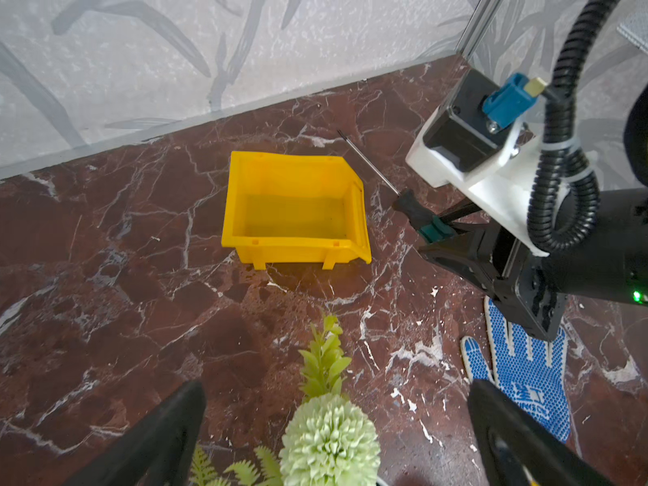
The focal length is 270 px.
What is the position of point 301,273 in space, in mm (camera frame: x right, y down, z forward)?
(-30, 39, 373)

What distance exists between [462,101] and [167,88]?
44.9 centimetres

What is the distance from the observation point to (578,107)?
525mm

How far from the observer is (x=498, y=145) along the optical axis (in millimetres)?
129

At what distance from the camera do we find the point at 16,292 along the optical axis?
32.3 centimetres

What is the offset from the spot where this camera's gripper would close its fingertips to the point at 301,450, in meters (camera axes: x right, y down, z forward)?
(-0.017, 0.067, 0.070)

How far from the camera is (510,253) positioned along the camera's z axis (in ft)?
0.54

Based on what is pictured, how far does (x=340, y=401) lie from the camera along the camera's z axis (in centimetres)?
18.6

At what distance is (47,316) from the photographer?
0.32 meters

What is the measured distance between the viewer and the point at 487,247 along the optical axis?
17.4 centimetres

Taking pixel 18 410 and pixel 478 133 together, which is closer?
pixel 478 133

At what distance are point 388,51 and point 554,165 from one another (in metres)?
0.58

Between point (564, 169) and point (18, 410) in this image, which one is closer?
point (564, 169)

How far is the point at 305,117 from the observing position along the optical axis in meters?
0.48

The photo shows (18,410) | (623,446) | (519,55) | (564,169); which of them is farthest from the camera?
(519,55)

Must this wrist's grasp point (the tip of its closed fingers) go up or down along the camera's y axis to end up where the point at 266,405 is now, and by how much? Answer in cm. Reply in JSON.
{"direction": "down", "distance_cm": 12.0}

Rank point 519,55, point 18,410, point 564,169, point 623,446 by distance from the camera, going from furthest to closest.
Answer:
1. point 519,55
2. point 623,446
3. point 18,410
4. point 564,169

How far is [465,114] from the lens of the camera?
131 millimetres

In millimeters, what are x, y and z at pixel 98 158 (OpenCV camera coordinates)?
(-320, -112, 401)

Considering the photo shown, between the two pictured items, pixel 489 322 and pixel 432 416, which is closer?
pixel 432 416

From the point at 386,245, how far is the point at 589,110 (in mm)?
511

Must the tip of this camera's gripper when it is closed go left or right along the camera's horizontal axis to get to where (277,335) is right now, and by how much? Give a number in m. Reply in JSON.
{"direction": "left", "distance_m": 0.061}

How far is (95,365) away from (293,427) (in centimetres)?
25.7

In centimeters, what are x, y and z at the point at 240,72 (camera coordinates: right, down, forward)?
(-13.8, -26.6, 45.7)

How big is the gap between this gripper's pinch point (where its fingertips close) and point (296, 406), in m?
0.25

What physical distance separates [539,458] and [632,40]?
1.909 feet

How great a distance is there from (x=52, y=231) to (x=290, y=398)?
352 millimetres
